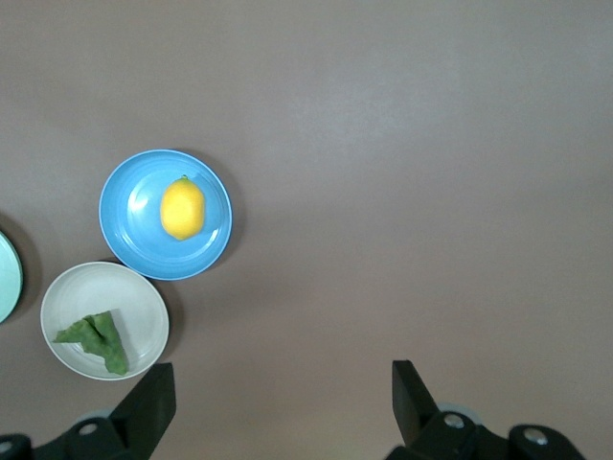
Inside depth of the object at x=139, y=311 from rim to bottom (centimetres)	1.6
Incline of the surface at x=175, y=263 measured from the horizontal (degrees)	23
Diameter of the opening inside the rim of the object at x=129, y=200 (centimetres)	18.6
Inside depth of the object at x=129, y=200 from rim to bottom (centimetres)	1.8
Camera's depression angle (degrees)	81
